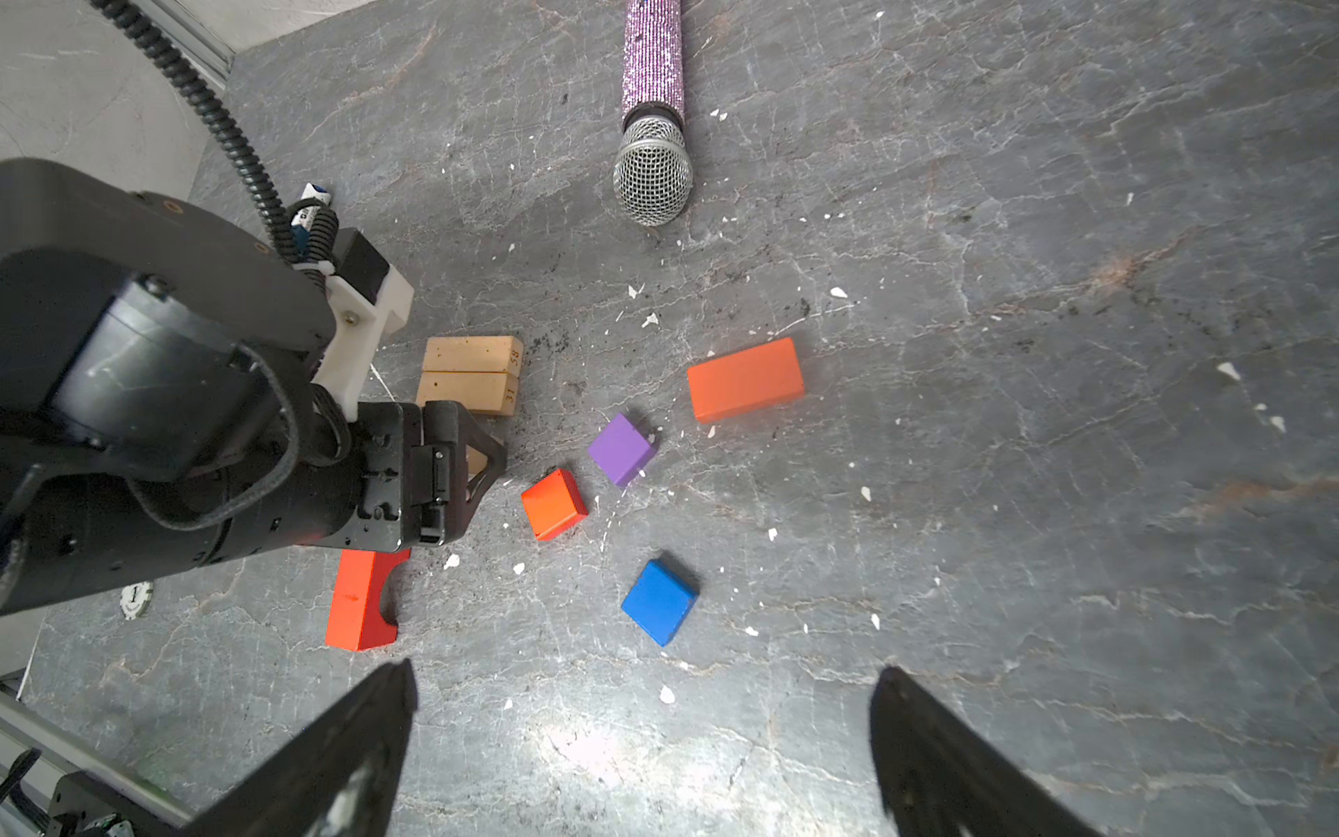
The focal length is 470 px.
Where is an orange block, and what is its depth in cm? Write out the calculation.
Location: (755, 379)
Opposite edges: (691, 395), (799, 366)
Size in pixels = √((799 − 691)² + (395 − 366)²) = 112 px
Actual size ≈ 5.9 cm
Depth = focal length × actual size / size in pixels = 470 × 5.9 / 112 = 24.8 cm
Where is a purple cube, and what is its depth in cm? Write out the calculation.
Location: (621, 451)
Opposite edges: (602, 432), (639, 469)
Size in pixels = √((639 − 602)² + (469 − 432)²) = 52 px
Actual size ≈ 3.1 cm
Depth = focal length × actual size / size in pixels = 470 × 3.1 / 52 = 28.0 cm
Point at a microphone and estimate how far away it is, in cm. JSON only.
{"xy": [653, 167], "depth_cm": 27.3}
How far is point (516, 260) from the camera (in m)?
0.352
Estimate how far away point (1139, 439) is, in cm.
20.5
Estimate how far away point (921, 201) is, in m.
0.260
